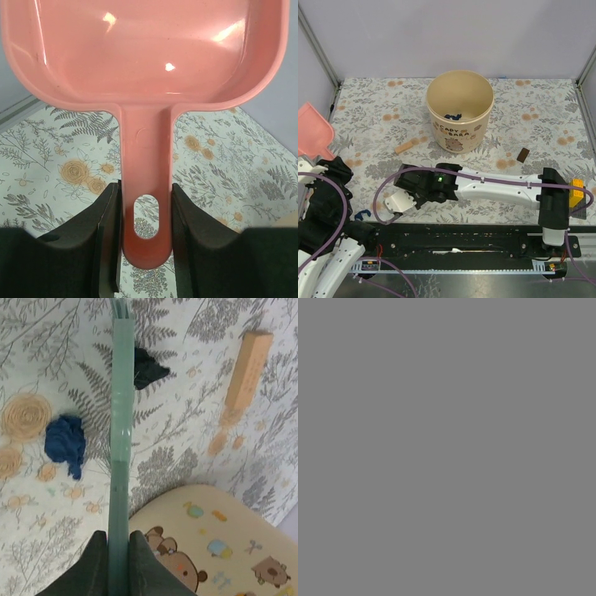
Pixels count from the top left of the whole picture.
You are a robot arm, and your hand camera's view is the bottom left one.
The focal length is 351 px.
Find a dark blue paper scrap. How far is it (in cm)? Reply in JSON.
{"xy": [65, 444], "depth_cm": 28.1}
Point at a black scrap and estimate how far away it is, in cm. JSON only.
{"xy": [149, 367], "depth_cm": 28.2}
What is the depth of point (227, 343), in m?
0.323
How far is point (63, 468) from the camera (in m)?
0.310
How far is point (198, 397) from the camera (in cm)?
34.6
